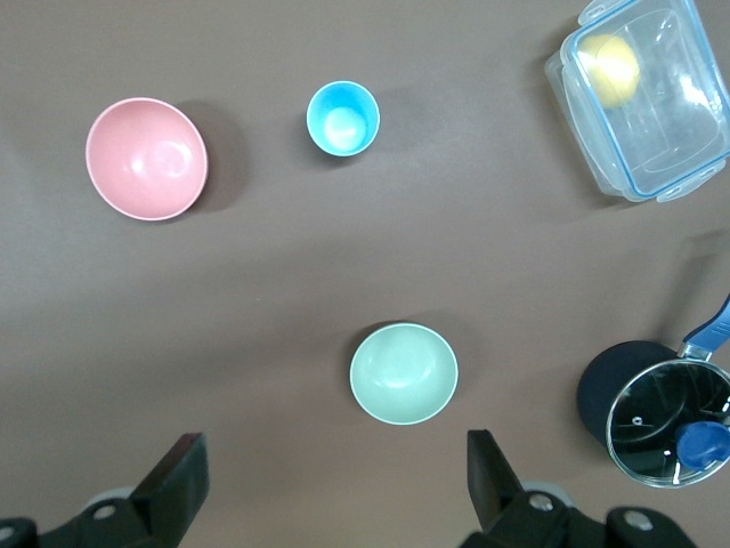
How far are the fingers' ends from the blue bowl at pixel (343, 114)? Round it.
44 centimeters.

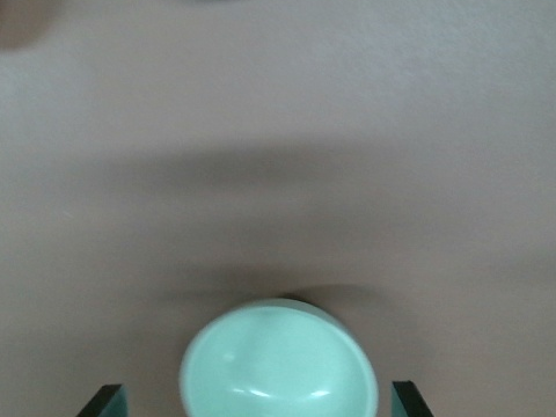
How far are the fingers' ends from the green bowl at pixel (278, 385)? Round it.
21 centimeters.

